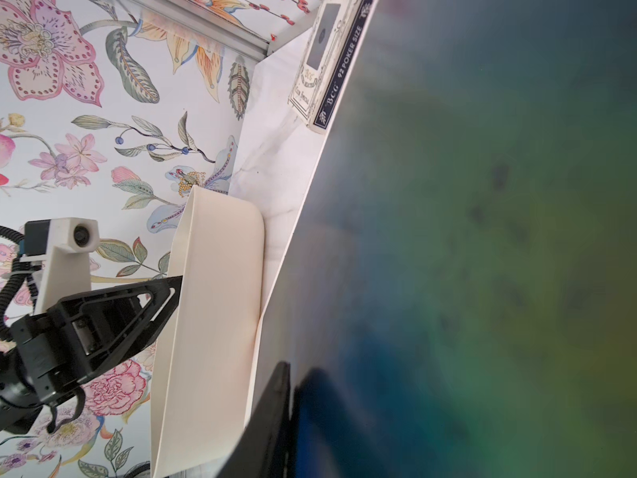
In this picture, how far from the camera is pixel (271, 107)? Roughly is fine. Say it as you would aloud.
thirty-five centimetres
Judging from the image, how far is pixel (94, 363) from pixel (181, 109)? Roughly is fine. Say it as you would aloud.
forty-three centimetres
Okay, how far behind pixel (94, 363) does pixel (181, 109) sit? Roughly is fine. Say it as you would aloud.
twenty-eight centimetres
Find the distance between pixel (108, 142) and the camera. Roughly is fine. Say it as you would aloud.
forty-seven centimetres
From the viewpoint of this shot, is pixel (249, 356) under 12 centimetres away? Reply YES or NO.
NO
